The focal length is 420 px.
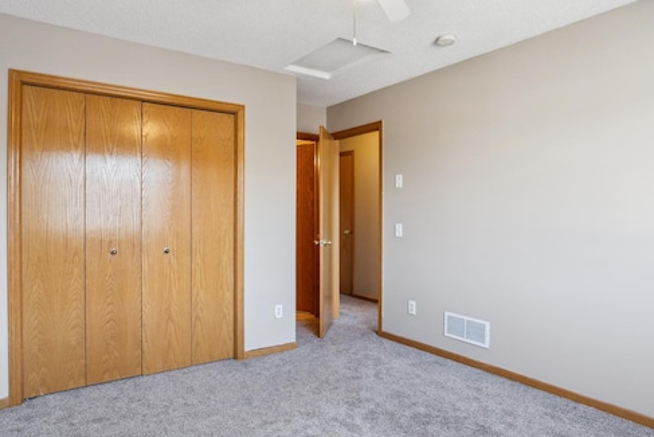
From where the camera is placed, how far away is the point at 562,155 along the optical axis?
2863 millimetres

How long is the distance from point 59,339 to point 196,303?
0.95 meters

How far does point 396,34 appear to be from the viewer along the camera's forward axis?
289 cm

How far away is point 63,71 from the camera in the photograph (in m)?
2.62

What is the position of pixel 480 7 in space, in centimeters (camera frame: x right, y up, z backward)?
(90, 125, -254)

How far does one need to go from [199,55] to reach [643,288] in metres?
3.34

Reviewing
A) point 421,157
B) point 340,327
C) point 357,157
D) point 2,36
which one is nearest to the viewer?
point 2,36

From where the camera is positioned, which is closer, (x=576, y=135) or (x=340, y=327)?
(x=576, y=135)

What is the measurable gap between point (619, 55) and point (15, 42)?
145 inches

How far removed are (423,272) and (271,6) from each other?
96.9 inches

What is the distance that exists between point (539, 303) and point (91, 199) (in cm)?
317

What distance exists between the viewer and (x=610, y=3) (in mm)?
2542

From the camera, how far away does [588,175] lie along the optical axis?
2.74 meters

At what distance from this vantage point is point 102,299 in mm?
2809

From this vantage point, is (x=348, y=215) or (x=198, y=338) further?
(x=348, y=215)

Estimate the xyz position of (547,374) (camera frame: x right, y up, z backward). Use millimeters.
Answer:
(1486, -1059, -2930)

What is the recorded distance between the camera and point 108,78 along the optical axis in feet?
9.13

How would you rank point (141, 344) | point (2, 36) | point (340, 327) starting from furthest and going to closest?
point (340, 327) → point (141, 344) → point (2, 36)

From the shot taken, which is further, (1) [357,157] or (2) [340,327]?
(1) [357,157]

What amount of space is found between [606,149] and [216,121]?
2704 mm

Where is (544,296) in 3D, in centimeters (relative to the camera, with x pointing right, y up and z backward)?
(148, -53, -296)

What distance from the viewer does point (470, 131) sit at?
134 inches

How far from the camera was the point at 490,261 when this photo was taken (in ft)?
10.7
